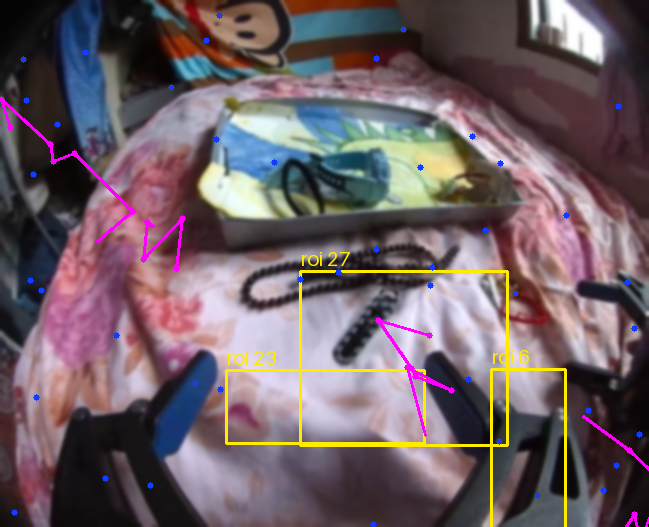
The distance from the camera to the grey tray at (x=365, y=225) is 19cm.
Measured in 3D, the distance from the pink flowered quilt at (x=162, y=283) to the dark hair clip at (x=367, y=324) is 14cm.
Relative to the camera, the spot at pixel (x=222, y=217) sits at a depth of 15cm.
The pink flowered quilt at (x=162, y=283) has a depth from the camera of 15cm.
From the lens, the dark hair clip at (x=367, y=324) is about 15cm away.
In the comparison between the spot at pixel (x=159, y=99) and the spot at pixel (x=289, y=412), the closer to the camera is the spot at pixel (x=289, y=412).
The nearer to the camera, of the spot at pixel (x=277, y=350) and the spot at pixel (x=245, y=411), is the spot at pixel (x=245, y=411).
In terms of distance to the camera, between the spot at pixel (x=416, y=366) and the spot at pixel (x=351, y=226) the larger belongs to the spot at pixel (x=351, y=226).
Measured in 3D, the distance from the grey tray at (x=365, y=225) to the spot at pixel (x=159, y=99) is 126cm.
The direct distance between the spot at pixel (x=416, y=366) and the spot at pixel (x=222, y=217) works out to 16cm.
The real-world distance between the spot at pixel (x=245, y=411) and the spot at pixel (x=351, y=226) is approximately 15cm.
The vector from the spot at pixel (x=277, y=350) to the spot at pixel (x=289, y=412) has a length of 4cm.
